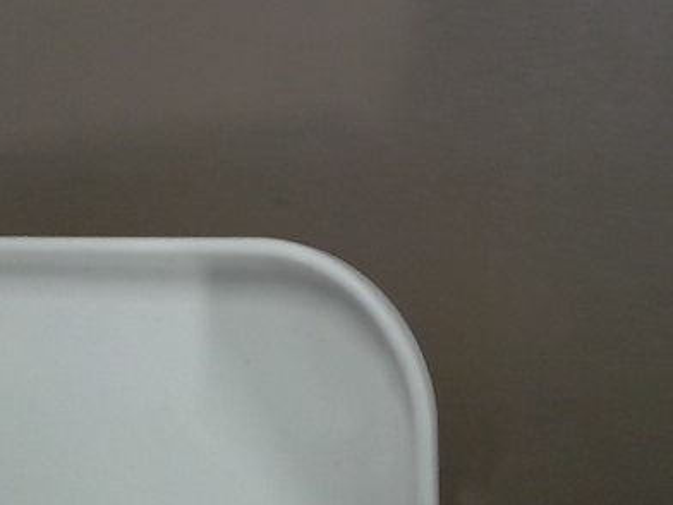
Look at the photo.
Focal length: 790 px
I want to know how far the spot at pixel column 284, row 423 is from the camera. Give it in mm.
178
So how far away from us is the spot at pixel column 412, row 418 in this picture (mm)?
173
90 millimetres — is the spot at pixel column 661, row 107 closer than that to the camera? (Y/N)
N
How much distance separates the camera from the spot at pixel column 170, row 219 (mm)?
222
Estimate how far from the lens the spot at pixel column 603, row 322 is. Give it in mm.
188
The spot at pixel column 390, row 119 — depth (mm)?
201
